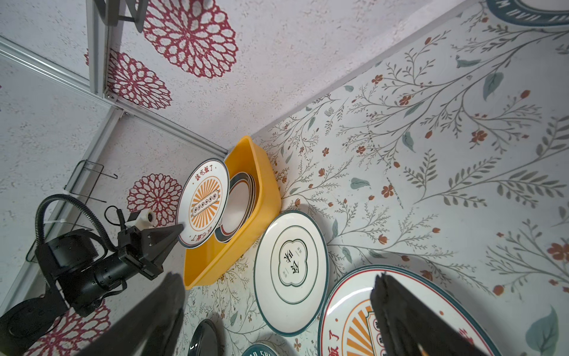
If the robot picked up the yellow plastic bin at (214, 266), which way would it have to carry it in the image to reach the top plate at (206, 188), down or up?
Up.
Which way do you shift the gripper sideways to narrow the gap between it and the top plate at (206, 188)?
Left.
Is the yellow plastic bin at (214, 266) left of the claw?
Yes.
